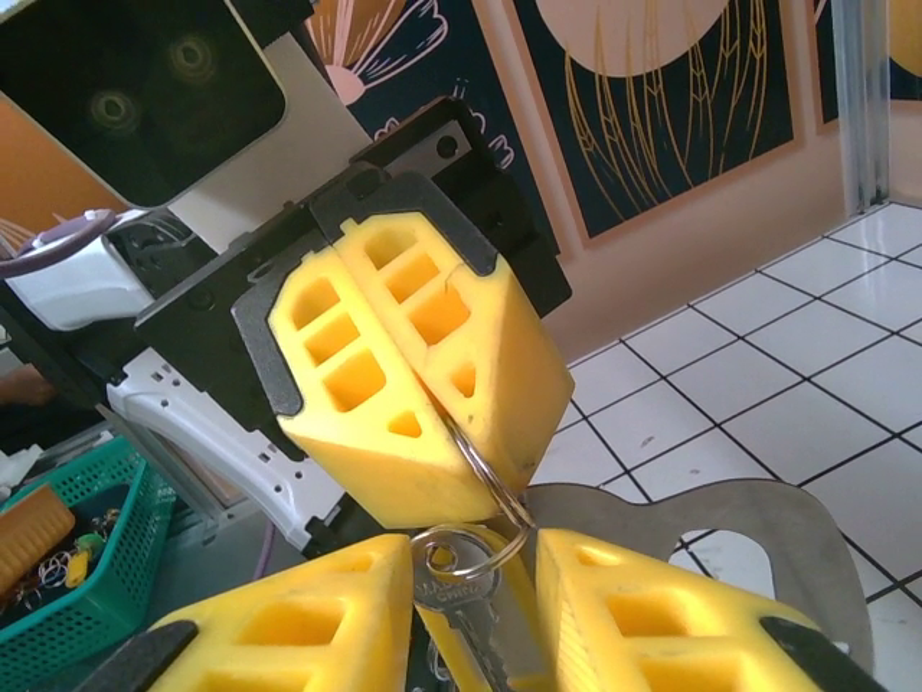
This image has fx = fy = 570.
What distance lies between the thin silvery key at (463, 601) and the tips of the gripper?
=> 1.1 centimetres.
